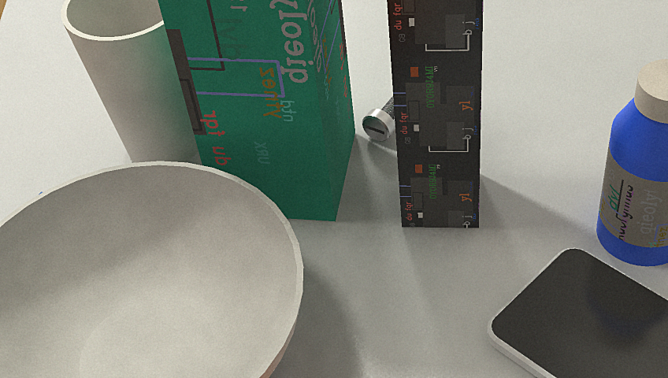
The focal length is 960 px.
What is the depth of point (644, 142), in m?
0.440
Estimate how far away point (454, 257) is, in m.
0.507
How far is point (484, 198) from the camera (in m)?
0.534
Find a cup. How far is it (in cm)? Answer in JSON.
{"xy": [133, 75], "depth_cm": 51.4}
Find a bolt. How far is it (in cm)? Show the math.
Position in the image: (380, 122)
Edge pixels: (375, 108), (391, 133)
Apparent size = √((391 - 375)² + (133 - 108)²) = 30 px
Physical size ≈ 1.7 cm
Depth = focal length × physical size / apparent size = 960 × 1.7 / 30 = 54.4 cm
